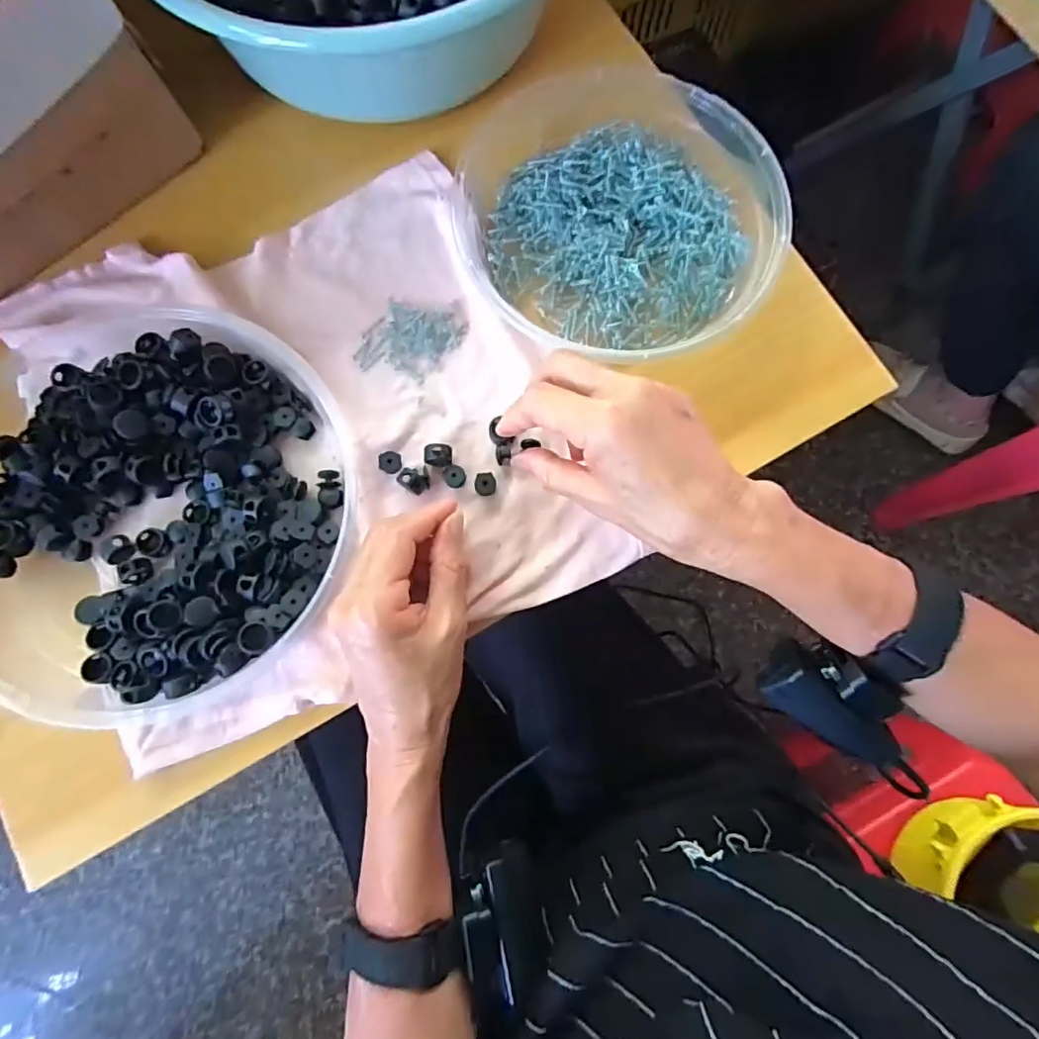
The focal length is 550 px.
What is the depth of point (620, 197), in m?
0.348
